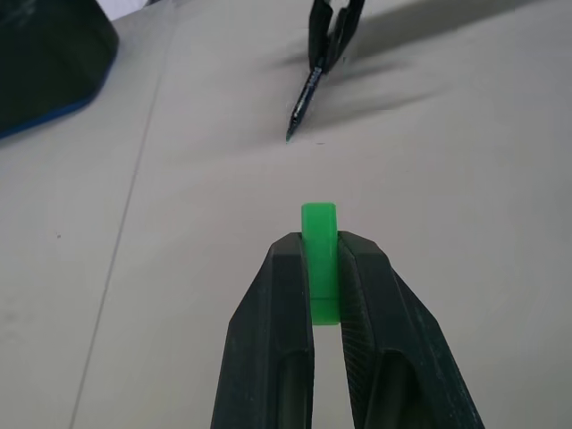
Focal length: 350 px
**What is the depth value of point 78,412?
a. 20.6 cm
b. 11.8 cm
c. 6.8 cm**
a

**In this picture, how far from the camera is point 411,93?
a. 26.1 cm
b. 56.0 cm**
a

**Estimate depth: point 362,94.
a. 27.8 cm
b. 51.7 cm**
a

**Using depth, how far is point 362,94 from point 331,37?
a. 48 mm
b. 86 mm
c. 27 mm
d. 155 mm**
a

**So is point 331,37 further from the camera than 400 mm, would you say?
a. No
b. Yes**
a

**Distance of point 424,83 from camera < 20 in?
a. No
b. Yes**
b

